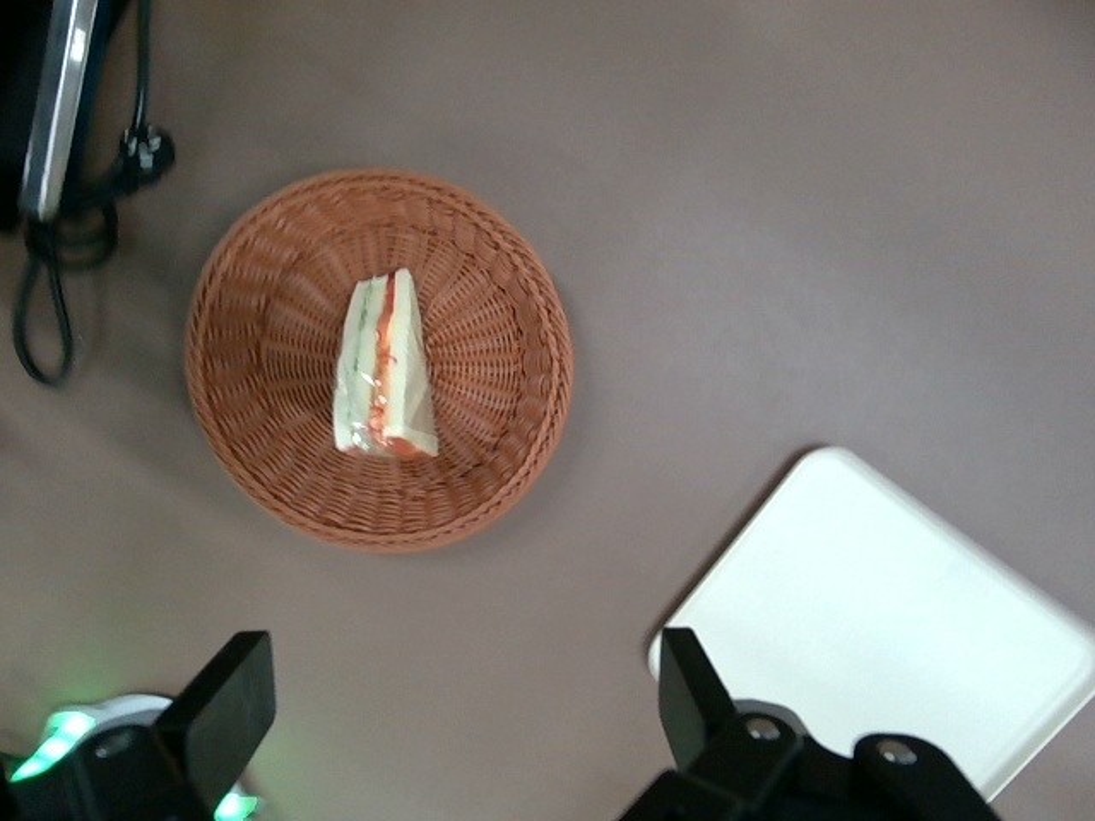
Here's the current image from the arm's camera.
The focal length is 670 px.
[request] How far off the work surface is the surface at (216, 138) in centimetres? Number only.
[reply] 0.0
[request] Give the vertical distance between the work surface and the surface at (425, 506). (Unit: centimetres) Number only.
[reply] 3.1
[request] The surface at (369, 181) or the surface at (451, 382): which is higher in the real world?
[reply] surface at (369, 181)
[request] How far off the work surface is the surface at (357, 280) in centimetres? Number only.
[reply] 2.0
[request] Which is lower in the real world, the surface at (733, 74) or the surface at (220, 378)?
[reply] surface at (733, 74)
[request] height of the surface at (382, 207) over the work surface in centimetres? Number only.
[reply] 3.4
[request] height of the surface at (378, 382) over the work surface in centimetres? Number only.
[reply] 10.8
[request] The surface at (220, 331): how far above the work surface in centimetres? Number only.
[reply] 4.2
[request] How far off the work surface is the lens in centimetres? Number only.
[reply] 55.6
